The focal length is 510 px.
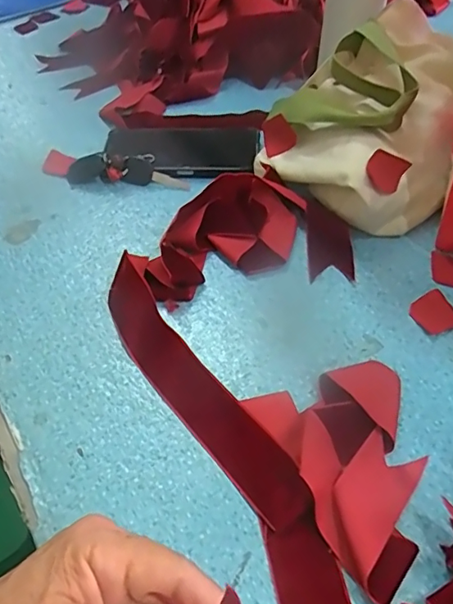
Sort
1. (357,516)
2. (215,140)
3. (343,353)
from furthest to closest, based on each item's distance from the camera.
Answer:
(215,140) → (343,353) → (357,516)

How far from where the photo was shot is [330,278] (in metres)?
0.431

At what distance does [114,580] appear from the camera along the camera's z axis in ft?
0.659

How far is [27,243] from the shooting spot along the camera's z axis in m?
0.460

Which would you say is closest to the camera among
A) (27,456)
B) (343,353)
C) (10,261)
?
(27,456)

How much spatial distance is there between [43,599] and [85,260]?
30.4cm

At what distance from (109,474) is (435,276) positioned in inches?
11.79

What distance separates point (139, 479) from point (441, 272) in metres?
0.291

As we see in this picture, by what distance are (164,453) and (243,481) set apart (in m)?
0.055

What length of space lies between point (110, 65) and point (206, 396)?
19.87 inches

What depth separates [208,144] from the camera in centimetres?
57.3

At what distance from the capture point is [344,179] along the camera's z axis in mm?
428

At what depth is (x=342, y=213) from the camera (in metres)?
0.457

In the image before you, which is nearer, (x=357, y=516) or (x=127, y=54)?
(x=357, y=516)

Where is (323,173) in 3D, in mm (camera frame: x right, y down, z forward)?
(85, -113, 449)

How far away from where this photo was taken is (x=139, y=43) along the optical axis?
26.17 inches

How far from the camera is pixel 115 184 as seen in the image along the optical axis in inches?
20.11

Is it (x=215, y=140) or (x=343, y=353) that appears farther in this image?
(x=215, y=140)

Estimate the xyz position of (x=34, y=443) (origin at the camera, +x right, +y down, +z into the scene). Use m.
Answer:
(-0.128, 0.094, 0.337)

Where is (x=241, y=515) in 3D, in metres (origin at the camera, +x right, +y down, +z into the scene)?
(0.009, 0.128, 0.311)

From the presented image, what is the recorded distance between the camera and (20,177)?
20.82 inches

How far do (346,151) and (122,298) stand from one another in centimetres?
23.3

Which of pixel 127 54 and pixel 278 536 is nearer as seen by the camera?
pixel 278 536
